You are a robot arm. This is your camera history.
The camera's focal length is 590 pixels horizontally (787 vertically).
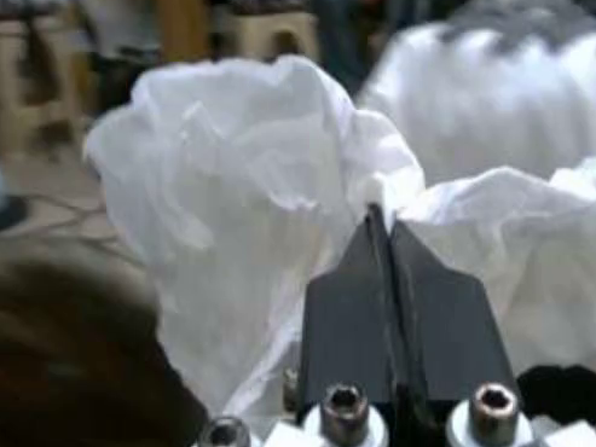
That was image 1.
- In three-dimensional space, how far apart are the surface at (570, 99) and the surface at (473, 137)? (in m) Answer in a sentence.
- A string stretched from the surface at (570, 99) to the surface at (473, 137) would measure 0.12 m.
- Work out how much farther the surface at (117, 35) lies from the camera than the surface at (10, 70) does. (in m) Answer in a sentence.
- The difference in camera distance, the surface at (117, 35) minus the surface at (10, 70), is 0.59 m.
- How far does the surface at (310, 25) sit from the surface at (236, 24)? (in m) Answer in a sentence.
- The distance from the surface at (236, 24) to the surface at (310, 25) is 0.26 m.
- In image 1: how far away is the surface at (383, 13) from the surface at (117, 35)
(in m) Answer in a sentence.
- distance from the surface at (117, 35) to the surface at (383, 13) is roughly 1.34 m
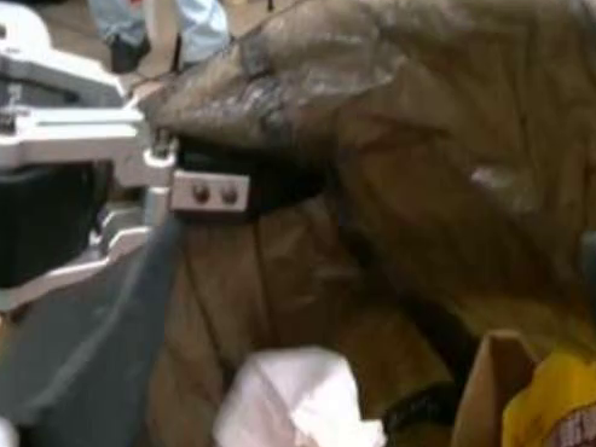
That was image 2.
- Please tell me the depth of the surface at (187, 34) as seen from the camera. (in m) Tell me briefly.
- The surface at (187, 34) is at a depth of 1.78 m.
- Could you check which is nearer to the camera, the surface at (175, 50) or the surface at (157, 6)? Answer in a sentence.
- Of the surface at (157, 6) and the surface at (175, 50), the one nearer the lens is the surface at (175, 50).
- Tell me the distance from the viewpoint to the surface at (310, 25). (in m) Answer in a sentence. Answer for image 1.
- Along the camera's viewing axis, the surface at (310, 25) is 2.16 m out.
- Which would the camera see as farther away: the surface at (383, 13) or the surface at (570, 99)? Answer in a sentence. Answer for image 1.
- When the surface at (383, 13) and the surface at (570, 99) are compared by camera distance, the farther is the surface at (383, 13).
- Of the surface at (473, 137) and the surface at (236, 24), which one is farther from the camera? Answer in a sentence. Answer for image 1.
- From the camera's viewpoint, the farther of the surface at (236, 24) and the surface at (473, 137) is the surface at (236, 24).
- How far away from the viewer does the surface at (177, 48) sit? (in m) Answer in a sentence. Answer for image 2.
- The estimated depth of the surface at (177, 48) from the camera is 1.89 m.
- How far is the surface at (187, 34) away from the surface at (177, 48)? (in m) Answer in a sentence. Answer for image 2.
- A straight line from the surface at (187, 34) to the surface at (177, 48) would be 0.12 m long.
